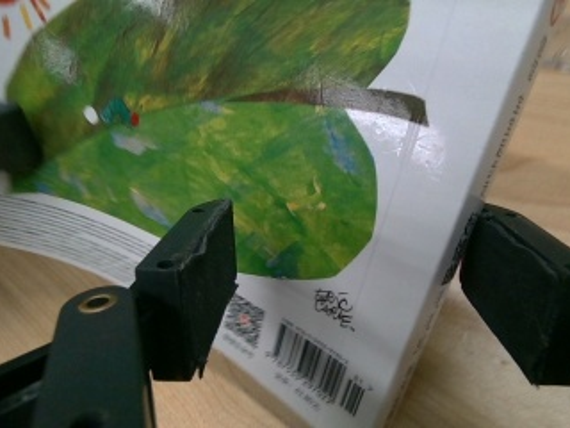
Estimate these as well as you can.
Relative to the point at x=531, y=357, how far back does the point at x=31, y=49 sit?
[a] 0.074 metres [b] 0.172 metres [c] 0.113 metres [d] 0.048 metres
a

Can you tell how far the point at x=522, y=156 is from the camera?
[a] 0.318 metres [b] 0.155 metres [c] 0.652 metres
b

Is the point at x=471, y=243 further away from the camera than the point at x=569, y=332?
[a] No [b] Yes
b

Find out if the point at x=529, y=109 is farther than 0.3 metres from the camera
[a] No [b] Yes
a

